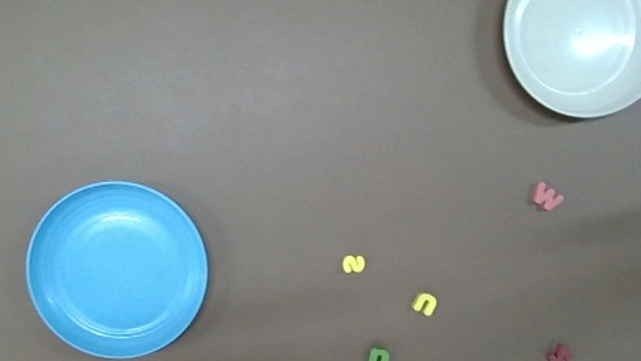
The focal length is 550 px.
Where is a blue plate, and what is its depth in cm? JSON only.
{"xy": [118, 263], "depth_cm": 62.5}
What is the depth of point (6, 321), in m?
0.63
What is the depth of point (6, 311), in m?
0.63
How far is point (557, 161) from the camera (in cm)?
64.3
